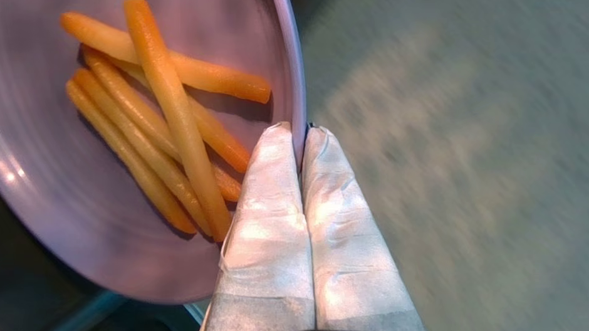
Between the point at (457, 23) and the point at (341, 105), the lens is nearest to the point at (457, 23).
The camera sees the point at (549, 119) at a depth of 182 millimetres.
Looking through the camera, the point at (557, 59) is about 174 millimetres away.
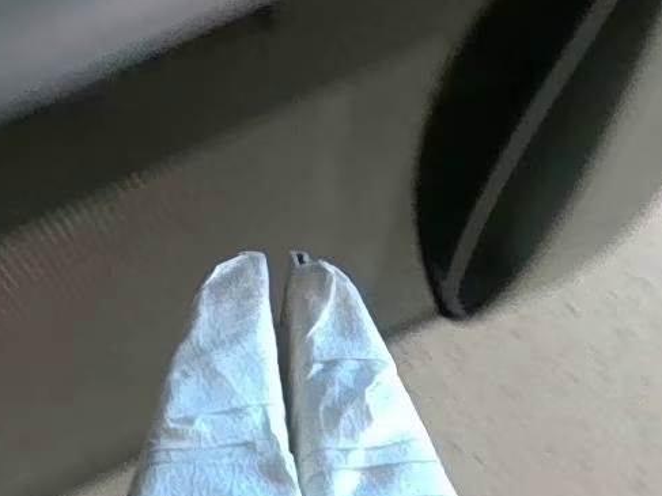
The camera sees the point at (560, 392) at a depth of 391 millimetres.
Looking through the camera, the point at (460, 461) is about 375 millimetres away.
